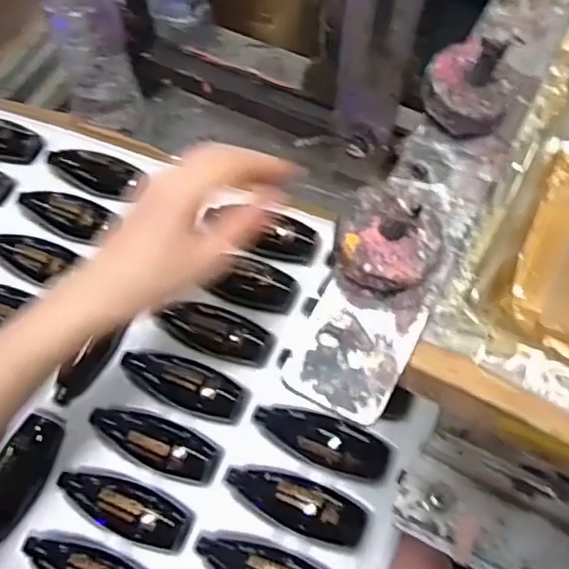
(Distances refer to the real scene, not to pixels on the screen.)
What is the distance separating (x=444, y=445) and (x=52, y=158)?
1.512 ft

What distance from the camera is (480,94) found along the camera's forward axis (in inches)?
8.62

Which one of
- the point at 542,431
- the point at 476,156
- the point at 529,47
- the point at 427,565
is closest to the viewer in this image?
the point at 542,431

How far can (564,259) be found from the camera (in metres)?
0.239

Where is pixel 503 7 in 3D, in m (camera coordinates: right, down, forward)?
(0.086, -0.109, 0.258)

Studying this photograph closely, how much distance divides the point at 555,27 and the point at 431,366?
0.149 metres

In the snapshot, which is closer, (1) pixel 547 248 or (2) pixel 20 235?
(1) pixel 547 248

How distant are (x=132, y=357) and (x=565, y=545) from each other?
33.4 cm

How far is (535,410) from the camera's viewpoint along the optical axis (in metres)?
0.190

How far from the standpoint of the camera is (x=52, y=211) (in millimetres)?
602

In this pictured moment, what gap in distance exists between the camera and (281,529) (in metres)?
0.457

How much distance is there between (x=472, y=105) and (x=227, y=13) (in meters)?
1.187

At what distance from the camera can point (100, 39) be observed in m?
0.568

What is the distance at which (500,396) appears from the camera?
19.3cm

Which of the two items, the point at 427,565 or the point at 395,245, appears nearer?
the point at 395,245

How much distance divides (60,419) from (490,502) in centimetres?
32.1

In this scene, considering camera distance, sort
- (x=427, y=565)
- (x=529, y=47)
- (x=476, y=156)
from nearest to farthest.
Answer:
(x=476, y=156)
(x=529, y=47)
(x=427, y=565)

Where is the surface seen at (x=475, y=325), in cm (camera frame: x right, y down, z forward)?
(6.0, 1.3, 20.3)

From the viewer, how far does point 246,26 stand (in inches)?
51.83

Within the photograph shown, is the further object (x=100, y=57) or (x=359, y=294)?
(x=100, y=57)

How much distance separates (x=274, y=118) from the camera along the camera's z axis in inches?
23.80

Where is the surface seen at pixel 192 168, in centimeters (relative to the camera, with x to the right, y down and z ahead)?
(-5.1, -6.4, 35.2)

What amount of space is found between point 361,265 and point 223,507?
0.325m
